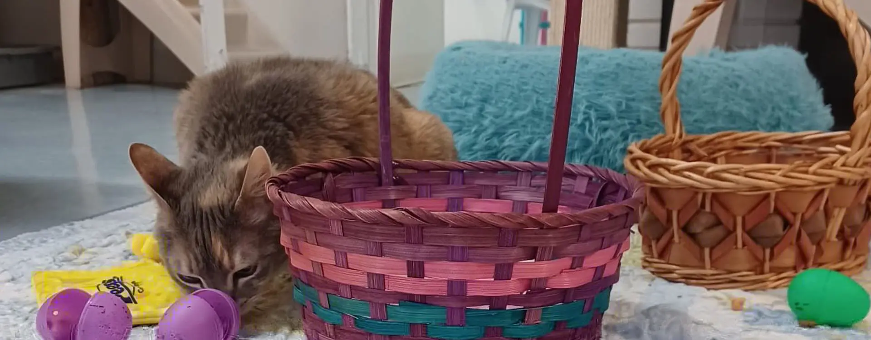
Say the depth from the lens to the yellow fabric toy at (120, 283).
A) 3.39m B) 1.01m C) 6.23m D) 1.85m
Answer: B)
